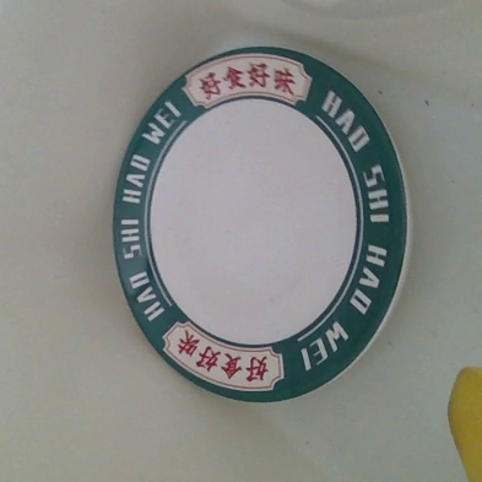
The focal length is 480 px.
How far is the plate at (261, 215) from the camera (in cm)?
23.5
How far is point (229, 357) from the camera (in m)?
0.25
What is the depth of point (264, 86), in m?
0.24
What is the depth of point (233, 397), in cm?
24.2
